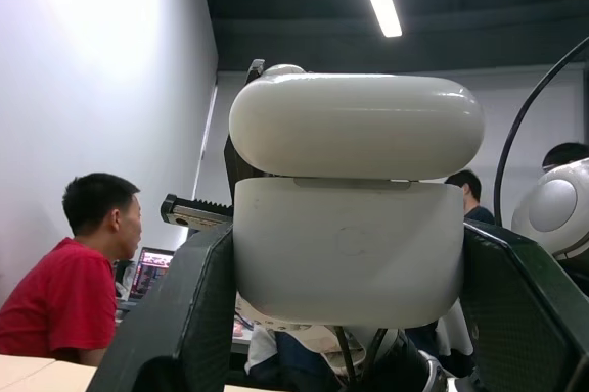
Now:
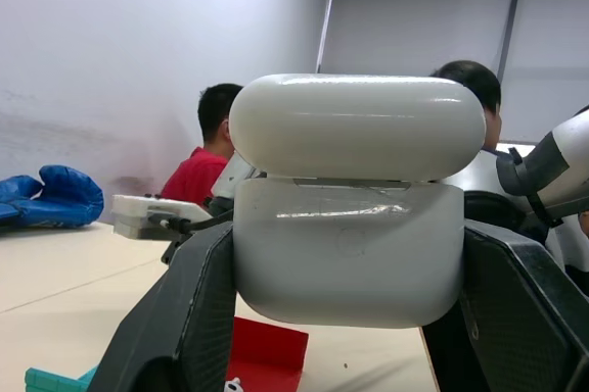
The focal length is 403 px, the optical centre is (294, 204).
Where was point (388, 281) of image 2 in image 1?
moved
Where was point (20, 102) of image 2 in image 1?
out of view
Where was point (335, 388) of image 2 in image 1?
out of view
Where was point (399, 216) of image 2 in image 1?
moved
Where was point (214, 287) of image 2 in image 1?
on the gripper
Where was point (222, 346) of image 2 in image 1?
on the gripper
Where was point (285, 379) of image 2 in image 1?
out of view
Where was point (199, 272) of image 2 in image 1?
on the gripper
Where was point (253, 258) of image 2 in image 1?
moved
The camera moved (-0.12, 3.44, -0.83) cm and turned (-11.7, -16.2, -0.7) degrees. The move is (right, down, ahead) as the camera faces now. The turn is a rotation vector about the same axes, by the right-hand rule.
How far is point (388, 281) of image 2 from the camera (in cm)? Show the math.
Same point in image 1: it moved, so can't triangulate
Depth ≈ 8.4 cm
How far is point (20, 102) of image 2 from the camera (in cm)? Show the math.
Same point in image 1: out of view, so can't triangulate
Depth ≈ 85.5 cm
